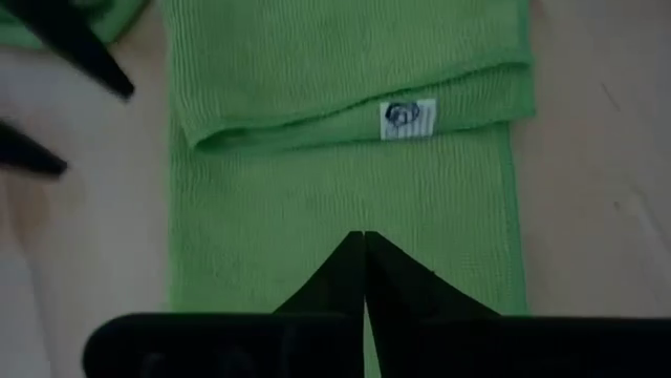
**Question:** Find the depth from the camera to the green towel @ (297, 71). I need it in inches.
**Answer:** Somewhere near 6 in.

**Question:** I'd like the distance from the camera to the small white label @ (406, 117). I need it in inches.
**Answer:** About 5 in.

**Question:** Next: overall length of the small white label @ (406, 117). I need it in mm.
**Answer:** It comes to about 22 mm.

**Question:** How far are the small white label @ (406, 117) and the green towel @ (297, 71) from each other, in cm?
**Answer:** Around 6 cm, point to point.

